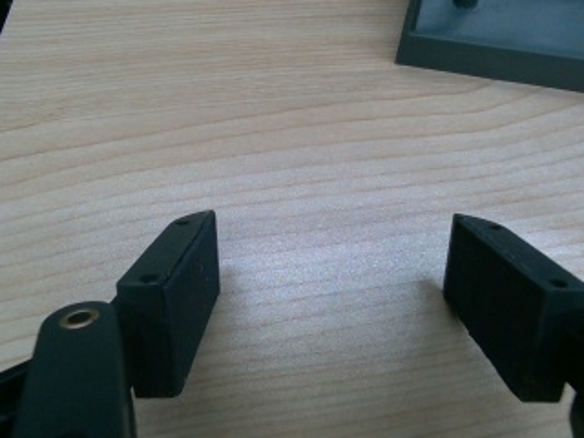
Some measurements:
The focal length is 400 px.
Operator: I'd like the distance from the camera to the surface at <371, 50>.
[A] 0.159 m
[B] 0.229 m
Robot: [A]
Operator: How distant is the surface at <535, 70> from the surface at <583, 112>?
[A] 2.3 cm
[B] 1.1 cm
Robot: [A]
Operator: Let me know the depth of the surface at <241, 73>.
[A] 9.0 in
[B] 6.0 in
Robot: [B]
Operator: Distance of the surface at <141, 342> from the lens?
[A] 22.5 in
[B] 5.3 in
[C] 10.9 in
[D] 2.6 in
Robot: [D]
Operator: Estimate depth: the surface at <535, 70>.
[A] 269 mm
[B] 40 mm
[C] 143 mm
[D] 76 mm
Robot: [C]
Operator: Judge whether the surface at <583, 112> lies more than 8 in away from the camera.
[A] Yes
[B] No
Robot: [B]
